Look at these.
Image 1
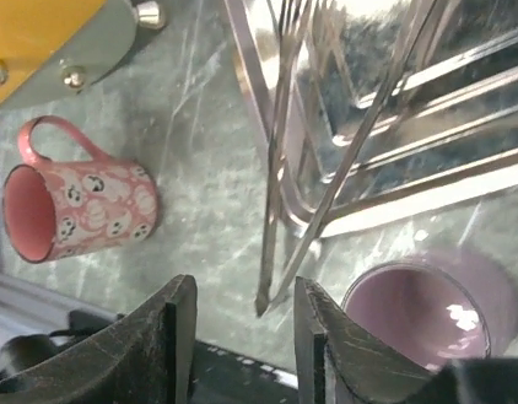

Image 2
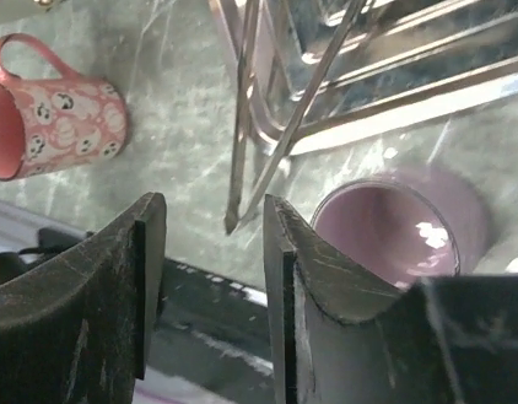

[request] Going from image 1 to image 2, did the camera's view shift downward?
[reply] yes
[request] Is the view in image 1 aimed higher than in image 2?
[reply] yes
